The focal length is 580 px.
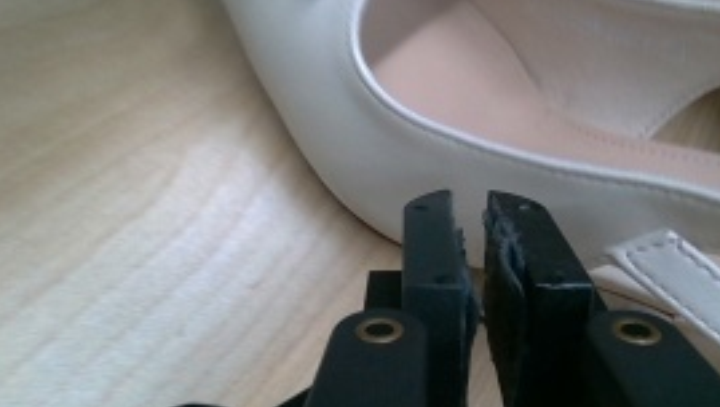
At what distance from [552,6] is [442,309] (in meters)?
0.10

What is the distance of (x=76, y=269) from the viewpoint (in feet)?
0.44

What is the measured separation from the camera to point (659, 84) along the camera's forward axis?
5.21 inches

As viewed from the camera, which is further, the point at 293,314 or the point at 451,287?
the point at 293,314

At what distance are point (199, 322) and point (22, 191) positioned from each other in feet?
0.16

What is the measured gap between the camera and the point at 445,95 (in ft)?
0.55

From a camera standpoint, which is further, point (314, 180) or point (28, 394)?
point (314, 180)

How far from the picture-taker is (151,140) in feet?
0.49

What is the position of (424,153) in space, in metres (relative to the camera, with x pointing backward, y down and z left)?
(-0.112, -0.009, -0.013)

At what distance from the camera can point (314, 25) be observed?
0.13 metres

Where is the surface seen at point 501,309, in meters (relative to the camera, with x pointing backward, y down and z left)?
(-0.087, 0.016, -0.022)

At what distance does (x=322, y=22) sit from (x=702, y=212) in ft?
0.28

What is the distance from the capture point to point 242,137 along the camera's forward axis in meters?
0.15

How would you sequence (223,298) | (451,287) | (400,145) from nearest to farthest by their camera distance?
(451,287), (400,145), (223,298)

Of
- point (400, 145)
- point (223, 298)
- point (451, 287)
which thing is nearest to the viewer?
point (451, 287)

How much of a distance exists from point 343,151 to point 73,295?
6.6 centimetres

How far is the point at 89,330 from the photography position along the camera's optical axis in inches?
5.05

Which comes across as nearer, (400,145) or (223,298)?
(400,145)

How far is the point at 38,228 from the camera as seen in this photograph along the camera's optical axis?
135mm

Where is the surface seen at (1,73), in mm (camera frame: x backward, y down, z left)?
(-148, -31, 85)

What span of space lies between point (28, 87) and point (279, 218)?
2.64 inches

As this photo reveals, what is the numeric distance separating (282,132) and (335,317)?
52 millimetres

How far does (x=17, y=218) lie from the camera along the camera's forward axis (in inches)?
5.30
